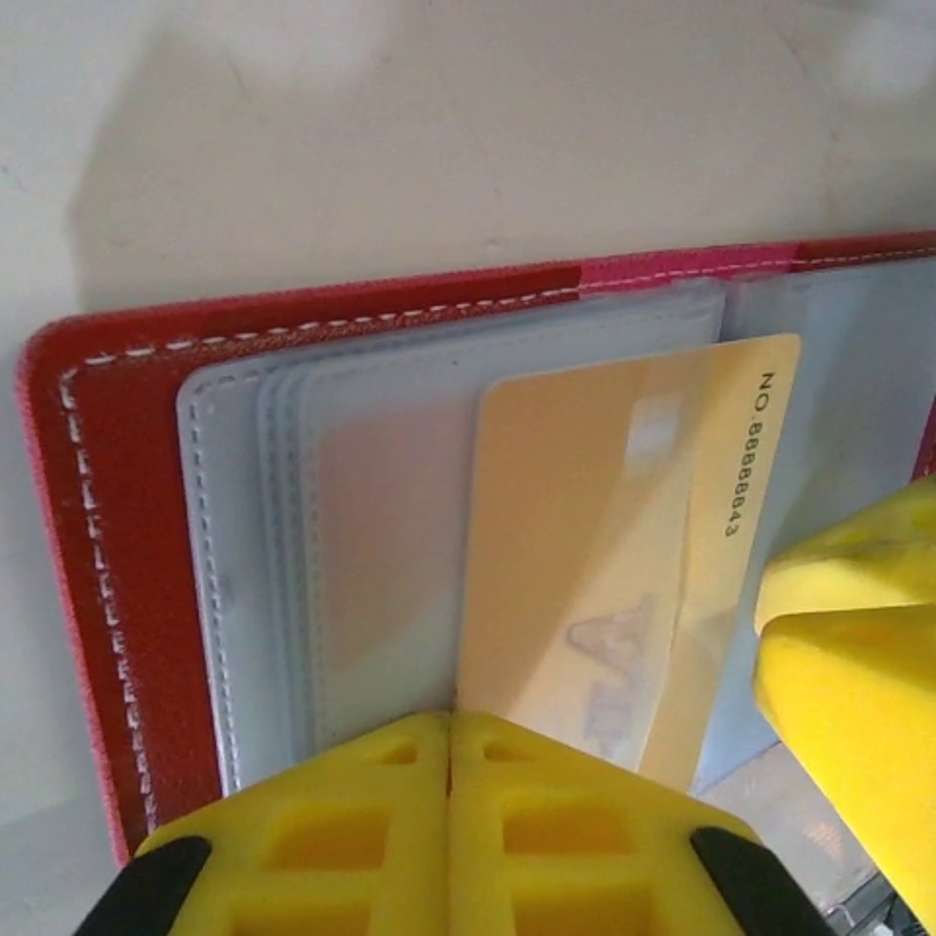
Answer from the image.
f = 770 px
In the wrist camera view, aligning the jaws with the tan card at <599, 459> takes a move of 0.7 inches right and 1.3 inches up.
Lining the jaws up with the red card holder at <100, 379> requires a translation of 1.1 inches left and 2.0 inches up.
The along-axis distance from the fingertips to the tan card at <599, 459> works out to 0.5 inches.
